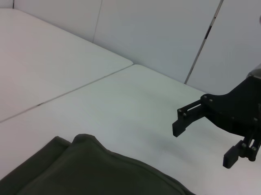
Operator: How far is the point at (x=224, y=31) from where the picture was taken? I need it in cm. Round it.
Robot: 75 cm
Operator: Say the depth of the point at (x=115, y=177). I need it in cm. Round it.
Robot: 38 cm
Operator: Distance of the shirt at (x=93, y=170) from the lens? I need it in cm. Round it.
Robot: 37 cm
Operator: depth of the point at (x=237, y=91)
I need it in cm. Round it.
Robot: 34 cm
